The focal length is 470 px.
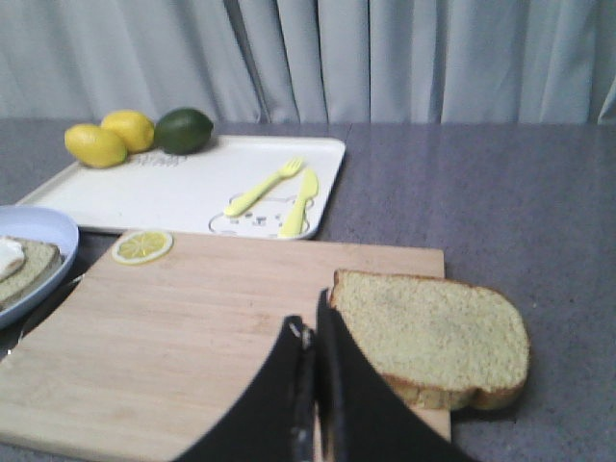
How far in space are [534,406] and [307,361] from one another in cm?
29.1

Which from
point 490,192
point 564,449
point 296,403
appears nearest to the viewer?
point 296,403

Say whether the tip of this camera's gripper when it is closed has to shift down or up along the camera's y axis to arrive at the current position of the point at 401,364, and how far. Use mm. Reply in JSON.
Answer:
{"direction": "down", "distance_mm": 63}

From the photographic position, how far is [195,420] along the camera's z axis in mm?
312

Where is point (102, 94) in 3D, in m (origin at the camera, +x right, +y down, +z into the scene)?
(-0.366, -0.226, 0.864)

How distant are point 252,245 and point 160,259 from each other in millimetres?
90

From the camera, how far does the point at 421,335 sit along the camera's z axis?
1.091ft

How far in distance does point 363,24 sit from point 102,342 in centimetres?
57.0

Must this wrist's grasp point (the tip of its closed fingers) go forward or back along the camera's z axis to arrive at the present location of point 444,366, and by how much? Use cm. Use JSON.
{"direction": "forward", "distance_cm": 19.3}

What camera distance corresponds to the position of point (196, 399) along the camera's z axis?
0.325m

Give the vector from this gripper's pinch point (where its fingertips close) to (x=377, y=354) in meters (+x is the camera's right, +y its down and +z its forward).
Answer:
(0.046, 0.059, 0.205)

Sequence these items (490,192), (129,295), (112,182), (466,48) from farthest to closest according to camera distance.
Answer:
1. (466,48)
2. (112,182)
3. (490,192)
4. (129,295)

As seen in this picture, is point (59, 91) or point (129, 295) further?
point (59, 91)

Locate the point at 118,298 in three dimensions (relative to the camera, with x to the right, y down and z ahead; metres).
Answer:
(-0.163, 0.069, 0.417)

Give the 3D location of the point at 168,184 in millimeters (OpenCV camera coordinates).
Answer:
(-180, -47, 627)

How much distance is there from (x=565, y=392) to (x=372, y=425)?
31.9 cm

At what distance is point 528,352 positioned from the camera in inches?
12.53

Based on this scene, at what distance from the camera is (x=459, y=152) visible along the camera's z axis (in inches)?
25.90

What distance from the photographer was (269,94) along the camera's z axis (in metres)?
0.792

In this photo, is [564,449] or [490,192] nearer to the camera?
[564,449]

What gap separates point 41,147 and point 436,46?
2.108 ft

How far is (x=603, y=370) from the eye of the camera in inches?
13.32

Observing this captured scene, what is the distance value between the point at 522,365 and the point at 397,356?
0.079m

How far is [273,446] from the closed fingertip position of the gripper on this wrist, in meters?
0.053

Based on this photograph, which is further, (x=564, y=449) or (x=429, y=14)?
(x=429, y=14)

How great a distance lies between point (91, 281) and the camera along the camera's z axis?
43.9 centimetres

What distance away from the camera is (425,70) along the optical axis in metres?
0.725
